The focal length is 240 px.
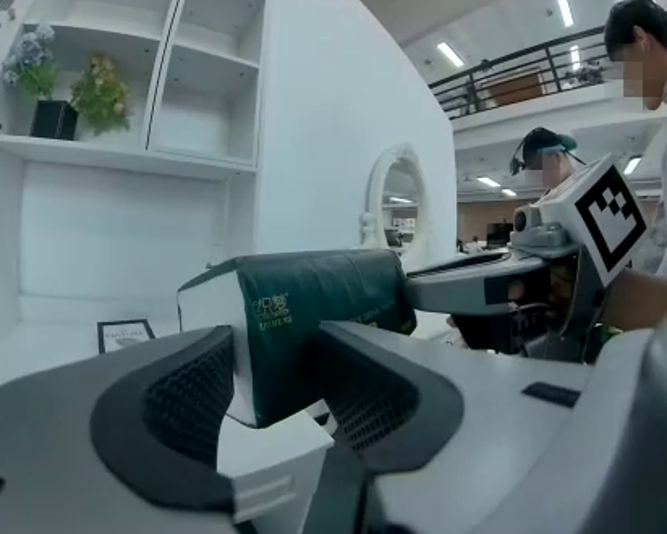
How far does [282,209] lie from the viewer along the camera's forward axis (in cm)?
92.7

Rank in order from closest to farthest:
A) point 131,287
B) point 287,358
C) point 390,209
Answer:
1. point 287,358
2. point 131,287
3. point 390,209

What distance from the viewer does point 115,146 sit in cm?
35.4

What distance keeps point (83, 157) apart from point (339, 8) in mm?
1621

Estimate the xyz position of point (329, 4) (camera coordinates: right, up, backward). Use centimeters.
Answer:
(8.8, 150.7, -94.4)

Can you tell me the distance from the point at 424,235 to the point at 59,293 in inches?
70.84

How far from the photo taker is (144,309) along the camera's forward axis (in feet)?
2.142

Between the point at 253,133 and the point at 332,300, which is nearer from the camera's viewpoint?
the point at 332,300

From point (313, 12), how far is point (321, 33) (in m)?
0.147

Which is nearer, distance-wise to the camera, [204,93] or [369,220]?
[204,93]

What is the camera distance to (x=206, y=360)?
78 mm

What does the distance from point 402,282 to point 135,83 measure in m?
0.921

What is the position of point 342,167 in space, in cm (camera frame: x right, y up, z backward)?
(5.7, 47.1, -112.1)

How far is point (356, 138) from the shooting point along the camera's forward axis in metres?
1.169

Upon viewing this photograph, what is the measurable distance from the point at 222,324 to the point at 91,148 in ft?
1.916

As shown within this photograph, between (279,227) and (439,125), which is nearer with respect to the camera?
(279,227)

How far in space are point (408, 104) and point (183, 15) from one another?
4.913ft

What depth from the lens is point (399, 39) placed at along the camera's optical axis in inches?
142.55

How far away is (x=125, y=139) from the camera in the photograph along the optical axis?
50.2 cm

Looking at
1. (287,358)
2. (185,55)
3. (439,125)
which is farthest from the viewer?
(439,125)

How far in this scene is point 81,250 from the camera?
48.8cm

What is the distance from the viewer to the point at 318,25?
2.977ft

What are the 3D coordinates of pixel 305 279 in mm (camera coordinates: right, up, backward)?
(-12, -5, -108)
